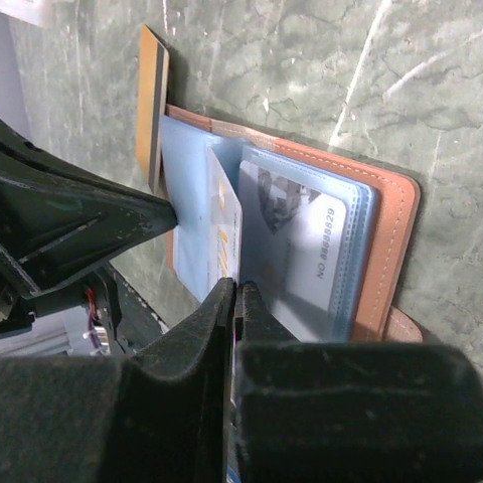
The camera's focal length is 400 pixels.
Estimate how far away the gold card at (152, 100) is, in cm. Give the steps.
Actual span ≈ 9.0 cm
Opposite edges: (149, 187), (155, 34)
Apparent span = √((155 - 149)² + (187 - 34)²) = 153 px
Distance = focal length × actual span / apparent span = 400 × 9.0 / 153 = 23.5 cm
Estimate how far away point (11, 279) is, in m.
0.20
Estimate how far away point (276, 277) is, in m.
0.15
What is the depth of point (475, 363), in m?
0.11
